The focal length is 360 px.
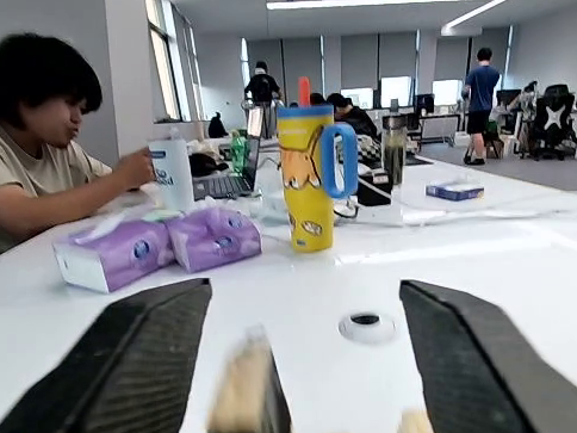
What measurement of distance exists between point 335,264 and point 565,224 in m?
0.402

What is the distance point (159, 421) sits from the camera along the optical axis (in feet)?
0.218

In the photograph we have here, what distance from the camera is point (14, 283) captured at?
52.9cm

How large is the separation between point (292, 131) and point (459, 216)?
37.3 cm

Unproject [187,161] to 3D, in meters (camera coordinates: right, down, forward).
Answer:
(-0.246, -0.131, 0.916)

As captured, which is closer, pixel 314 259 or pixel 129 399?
pixel 129 399

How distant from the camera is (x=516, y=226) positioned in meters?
0.601

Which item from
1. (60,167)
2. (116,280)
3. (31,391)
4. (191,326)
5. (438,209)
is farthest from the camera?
(60,167)

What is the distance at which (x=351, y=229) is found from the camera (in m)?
0.665

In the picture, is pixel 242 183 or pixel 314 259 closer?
pixel 314 259

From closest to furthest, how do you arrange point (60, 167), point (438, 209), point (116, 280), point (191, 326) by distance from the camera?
point (191, 326) → point (116, 280) → point (438, 209) → point (60, 167)

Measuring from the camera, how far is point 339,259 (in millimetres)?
523

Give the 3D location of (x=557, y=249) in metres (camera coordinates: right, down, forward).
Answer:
(0.374, 0.046, 0.489)

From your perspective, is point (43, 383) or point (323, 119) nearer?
point (43, 383)

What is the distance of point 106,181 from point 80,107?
0.835ft

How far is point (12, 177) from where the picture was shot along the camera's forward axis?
0.880 metres

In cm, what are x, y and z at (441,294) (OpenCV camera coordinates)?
(3.5, 1.7, 7.9)

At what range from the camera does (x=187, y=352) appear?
3.20 inches

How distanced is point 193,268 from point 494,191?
0.720m

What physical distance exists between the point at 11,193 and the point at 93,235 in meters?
0.518

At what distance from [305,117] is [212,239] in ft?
0.714

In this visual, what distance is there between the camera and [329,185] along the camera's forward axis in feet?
1.736

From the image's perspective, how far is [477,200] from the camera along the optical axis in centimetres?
78.4
